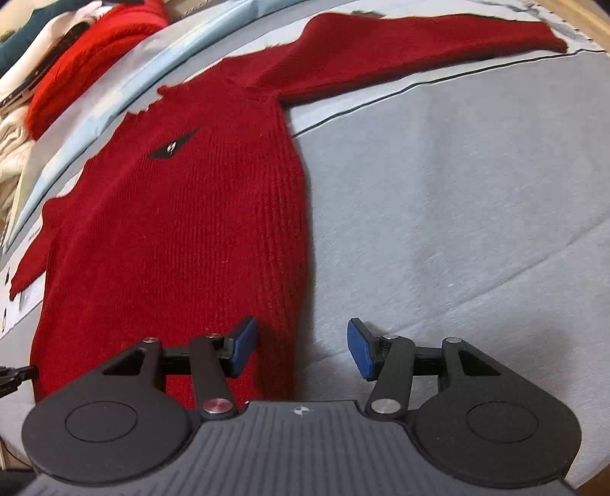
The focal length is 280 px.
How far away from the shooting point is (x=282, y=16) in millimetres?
483

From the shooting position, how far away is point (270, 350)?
141 mm

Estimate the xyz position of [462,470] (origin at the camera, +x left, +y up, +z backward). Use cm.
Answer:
(-2.8, -3.8, -3.5)

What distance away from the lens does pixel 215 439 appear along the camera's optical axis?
0.046 metres

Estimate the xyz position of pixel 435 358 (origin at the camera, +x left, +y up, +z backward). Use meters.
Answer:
(-0.044, -0.034, -0.085)

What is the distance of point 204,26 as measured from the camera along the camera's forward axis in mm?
515

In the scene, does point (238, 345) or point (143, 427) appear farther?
point (238, 345)

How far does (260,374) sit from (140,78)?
31.69 inches

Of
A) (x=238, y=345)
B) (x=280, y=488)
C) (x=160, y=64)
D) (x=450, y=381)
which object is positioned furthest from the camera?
(x=160, y=64)

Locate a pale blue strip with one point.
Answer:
(126, 91)

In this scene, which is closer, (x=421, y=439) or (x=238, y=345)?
(x=421, y=439)

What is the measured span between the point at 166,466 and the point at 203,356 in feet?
0.148

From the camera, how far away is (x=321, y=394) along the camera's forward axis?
133 millimetres

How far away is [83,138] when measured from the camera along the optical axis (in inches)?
23.91

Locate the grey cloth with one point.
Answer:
(457, 210)

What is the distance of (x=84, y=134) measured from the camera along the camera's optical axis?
605 mm

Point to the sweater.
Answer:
[183, 228]

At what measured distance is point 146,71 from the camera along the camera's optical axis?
0.555 meters

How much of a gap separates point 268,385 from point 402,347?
7.7 centimetres

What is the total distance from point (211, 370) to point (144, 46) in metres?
0.881
